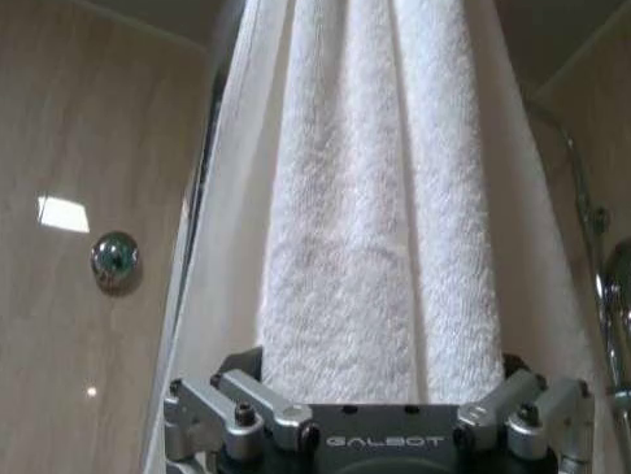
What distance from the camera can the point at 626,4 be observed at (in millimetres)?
889

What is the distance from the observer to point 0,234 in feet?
2.882

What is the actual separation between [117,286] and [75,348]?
0.371 ft

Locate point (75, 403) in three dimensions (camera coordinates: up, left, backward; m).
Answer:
(-0.230, 0.439, -0.831)

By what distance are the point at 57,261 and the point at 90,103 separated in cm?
28.8

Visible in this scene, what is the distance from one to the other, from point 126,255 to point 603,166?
1.069 metres

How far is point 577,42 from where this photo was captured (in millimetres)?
979

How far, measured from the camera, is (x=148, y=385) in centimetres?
86.5

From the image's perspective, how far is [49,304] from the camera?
868mm

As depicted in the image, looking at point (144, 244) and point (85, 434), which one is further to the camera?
point (144, 244)

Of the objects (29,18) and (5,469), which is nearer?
(5,469)

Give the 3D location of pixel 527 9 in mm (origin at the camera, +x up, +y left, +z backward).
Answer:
(397, -497, -935)

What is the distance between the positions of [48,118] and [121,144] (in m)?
0.148

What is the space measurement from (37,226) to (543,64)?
1.197 meters

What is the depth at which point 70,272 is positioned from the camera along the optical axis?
895 millimetres

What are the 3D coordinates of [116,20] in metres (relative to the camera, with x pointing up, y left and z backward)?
(0.403, 0.487, -1.079)

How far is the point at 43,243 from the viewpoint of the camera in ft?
2.938

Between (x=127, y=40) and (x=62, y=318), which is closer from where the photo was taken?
(x=62, y=318)

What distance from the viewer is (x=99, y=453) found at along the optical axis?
2.686ft

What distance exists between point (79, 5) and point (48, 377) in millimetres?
656

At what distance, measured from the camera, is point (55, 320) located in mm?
862
